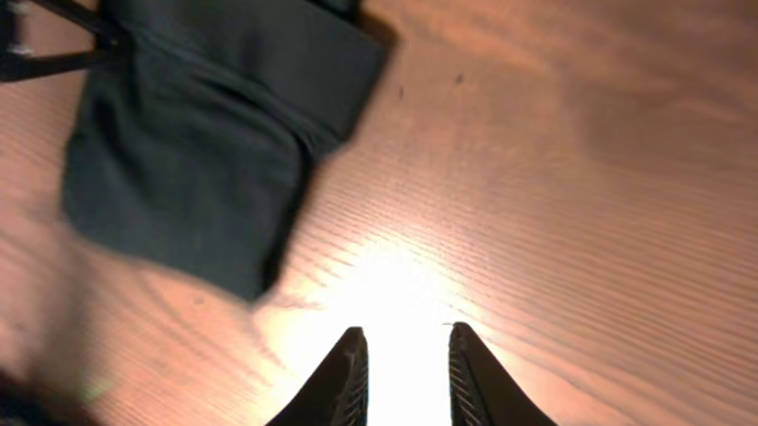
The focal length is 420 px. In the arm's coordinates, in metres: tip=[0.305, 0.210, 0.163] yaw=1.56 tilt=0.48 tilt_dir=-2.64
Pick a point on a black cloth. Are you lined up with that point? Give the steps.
Black cloth: pixel (214, 117)
Spot straight below the gripper: (474, 256)
Gap right in the image ≈ -0.186 m
Gap up in the image ≈ 0.095 m
Image right, in the arm's axes = (cos(yaw), sin(yaw)) = (cos(1.56), sin(1.56)) = (0.011, 1.000)
Image up, in the arm's axes = (-sin(yaw), cos(yaw)) = (-1.000, 0.011)
Move = gap right · image right + gap up · image up = -0.186 · (0.011, 1.000) + 0.095 · (-1.000, 0.011) = (-0.097, -0.185) m
New position = tip + move = (0.305, 0.210) + (-0.097, -0.185) = (0.208, 0.025) m
Distance to move = √((-0.097)² + (-0.185)²) = 0.209 m
Lined up (within 0.02 m)? 0.209 ≥ 0.02, so no
